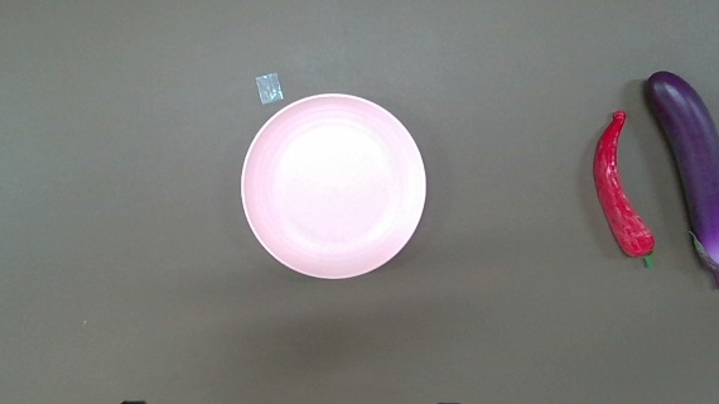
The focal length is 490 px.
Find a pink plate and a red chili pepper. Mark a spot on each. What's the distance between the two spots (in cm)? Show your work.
Pink plate: at (333, 172), depth ≈ 54.0 cm
Red chili pepper: at (632, 235), depth ≈ 52.7 cm
Offset in the image plane ≈ 33.2 cm
Depth offset = 54.0 − 52.7 = 1.3 cm
Total distance = √(offset in the image plane² + depth offset²) = √(33.2² + 1.3²) = 33.2 cm
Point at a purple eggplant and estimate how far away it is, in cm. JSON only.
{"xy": [680, 110], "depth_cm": 49.6}
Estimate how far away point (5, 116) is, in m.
0.548
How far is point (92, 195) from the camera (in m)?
0.557
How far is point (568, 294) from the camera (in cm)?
55.7
